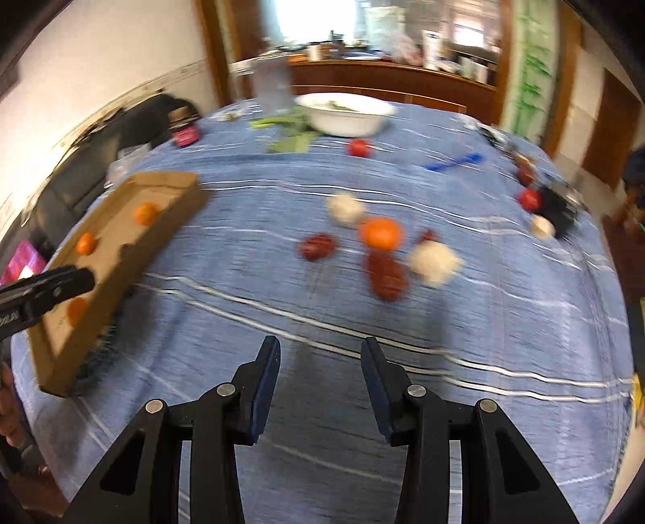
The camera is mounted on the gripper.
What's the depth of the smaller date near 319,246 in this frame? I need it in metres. 0.193 m.
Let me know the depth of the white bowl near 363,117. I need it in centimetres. Maybe 29.2 cm.
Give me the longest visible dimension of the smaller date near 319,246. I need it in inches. My estimate is 1.2 in.
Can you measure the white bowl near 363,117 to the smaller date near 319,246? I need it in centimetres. approx 23.3 cm
